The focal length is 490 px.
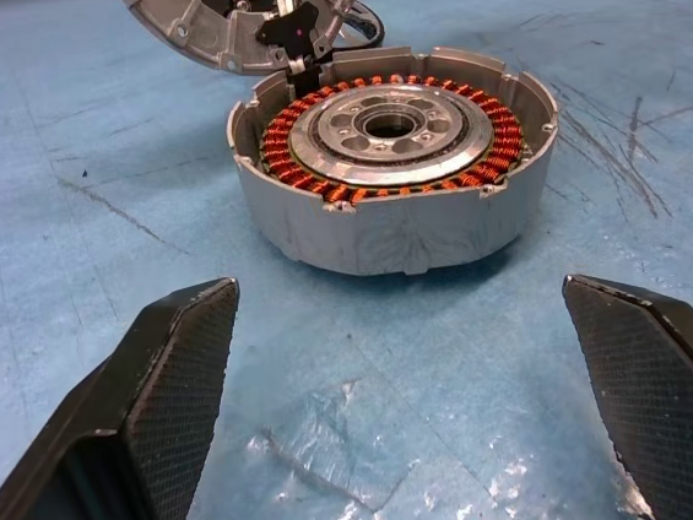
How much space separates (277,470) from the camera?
0.100 m

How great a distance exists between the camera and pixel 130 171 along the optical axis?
189 mm

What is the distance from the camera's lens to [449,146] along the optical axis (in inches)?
5.32

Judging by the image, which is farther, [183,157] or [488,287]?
[183,157]

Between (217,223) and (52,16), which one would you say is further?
(52,16)

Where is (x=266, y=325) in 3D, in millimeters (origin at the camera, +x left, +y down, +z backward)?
(21, 17, -128)

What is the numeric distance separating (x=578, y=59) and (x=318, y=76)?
14.6 cm

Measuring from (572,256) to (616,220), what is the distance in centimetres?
2.5

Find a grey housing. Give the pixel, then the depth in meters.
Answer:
[393, 162], 0.131 meters

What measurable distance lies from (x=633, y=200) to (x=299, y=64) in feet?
0.399

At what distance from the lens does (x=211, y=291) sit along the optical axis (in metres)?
0.094

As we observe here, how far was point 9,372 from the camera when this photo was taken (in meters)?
0.123

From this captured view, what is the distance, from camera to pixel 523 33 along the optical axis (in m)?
0.267

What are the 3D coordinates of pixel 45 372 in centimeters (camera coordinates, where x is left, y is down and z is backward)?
(7.5, 2.8, -12.2)

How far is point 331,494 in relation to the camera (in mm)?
95

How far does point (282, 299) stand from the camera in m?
0.134

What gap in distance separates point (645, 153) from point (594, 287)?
11.2cm

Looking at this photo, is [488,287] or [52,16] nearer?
[488,287]
